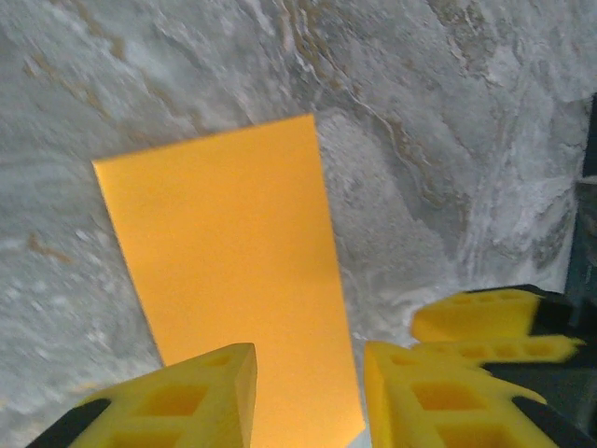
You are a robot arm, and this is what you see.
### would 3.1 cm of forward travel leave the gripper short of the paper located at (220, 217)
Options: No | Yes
Yes

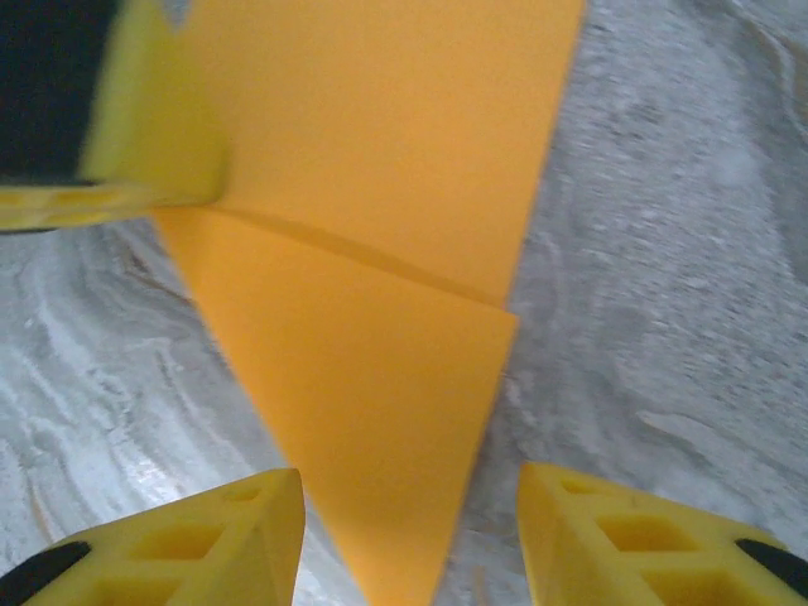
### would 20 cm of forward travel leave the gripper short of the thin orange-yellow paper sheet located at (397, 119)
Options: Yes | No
No

